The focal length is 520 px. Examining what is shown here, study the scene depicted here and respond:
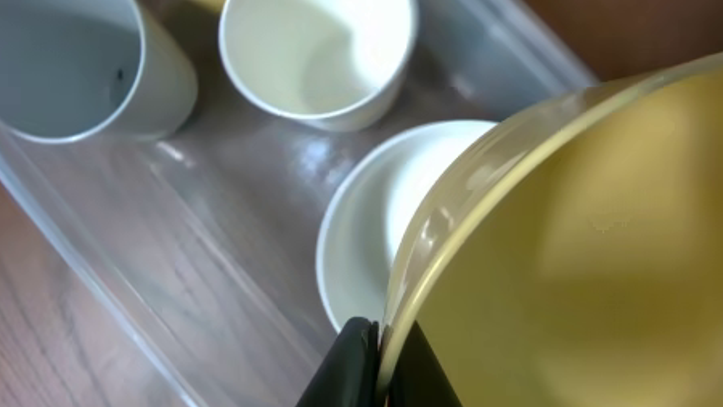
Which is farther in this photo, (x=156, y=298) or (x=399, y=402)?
(x=156, y=298)

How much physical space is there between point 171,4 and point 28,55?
0.088m

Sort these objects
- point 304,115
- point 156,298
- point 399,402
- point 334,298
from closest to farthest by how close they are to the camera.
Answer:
point 399,402 → point 304,115 → point 334,298 → point 156,298

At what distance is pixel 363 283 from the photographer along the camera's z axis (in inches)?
9.79

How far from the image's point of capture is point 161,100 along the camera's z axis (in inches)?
9.31

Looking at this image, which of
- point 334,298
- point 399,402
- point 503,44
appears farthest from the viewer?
point 503,44

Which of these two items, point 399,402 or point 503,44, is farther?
point 503,44

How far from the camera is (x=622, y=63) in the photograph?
0.273 m

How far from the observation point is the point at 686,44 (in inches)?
10.60

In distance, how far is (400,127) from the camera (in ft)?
0.929

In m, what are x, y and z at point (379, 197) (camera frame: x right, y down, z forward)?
(0.009, -0.003, 0.241)

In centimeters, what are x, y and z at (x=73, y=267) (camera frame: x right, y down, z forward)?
(-16.5, 3.6, 30.4)

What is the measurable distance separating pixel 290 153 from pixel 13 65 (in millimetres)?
133

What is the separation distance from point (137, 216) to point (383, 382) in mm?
261

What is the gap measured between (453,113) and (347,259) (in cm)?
10.1

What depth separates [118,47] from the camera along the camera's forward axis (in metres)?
0.282

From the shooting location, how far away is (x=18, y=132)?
0.211 meters

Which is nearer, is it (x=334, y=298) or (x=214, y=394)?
(x=334, y=298)

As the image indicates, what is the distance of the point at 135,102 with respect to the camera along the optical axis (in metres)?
0.210

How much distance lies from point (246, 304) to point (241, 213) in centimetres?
5.1

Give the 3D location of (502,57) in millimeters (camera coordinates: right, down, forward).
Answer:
(77, -80, 278)

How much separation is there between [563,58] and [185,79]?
0.200 meters

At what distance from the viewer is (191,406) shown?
0.299m
